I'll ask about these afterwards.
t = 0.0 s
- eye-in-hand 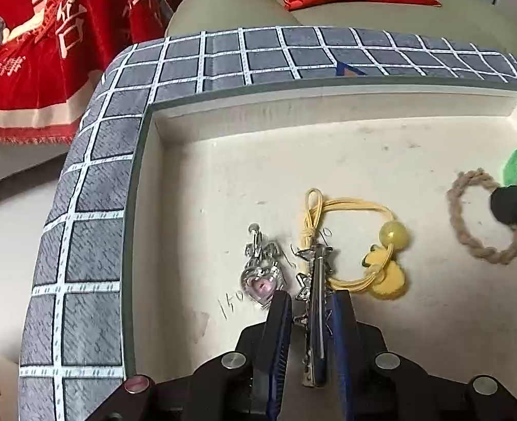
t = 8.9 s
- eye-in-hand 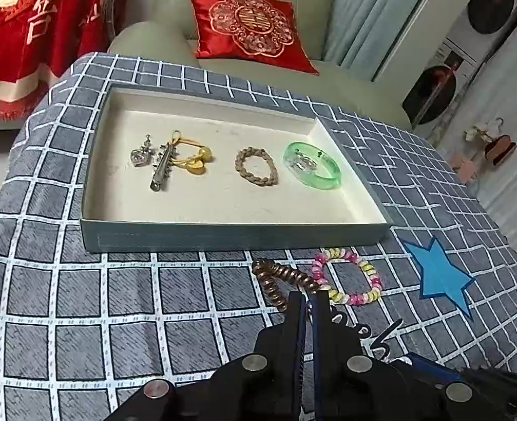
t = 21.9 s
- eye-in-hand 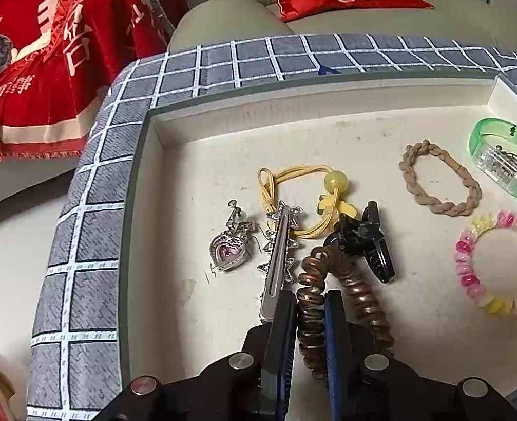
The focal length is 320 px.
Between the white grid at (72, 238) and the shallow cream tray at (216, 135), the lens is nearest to the white grid.
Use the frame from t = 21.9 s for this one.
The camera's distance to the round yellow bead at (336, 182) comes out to 17.0 cm.
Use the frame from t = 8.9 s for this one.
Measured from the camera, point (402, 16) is 107.4 cm away.
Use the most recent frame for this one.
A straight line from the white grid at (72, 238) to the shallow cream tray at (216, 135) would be 12.2 cm long.
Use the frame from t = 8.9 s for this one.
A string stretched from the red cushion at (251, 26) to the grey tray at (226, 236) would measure 91.0 cm.
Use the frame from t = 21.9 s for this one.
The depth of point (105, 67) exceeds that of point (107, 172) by 42.6 cm.
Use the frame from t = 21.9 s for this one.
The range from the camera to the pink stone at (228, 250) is 15.7 cm.
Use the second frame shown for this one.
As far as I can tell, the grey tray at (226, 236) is 24.3 cm from the camera.
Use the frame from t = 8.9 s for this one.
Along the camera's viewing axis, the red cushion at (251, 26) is 91.3 cm out.
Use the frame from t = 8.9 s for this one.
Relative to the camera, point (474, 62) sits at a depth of 173.7 cm.
